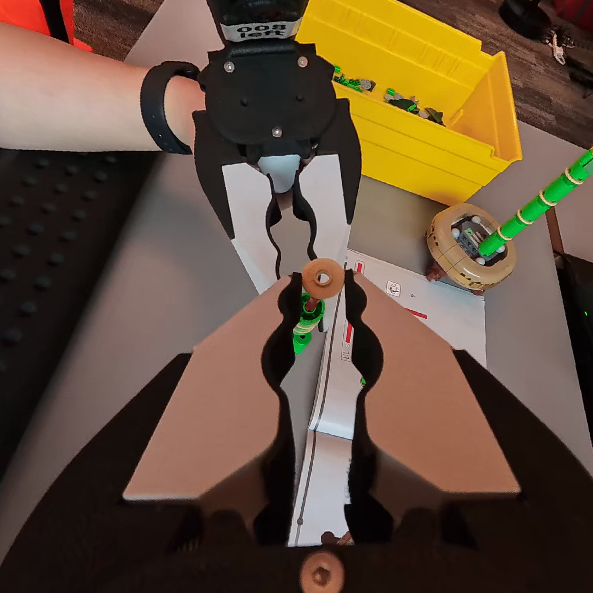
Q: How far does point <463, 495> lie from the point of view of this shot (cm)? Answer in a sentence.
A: The camera is 6.0 centimetres from point <463, 495>.
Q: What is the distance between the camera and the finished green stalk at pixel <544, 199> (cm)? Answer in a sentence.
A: I'd say 31.2 centimetres.
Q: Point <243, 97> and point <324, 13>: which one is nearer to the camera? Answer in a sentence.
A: Pretty sure it's point <243, 97>.
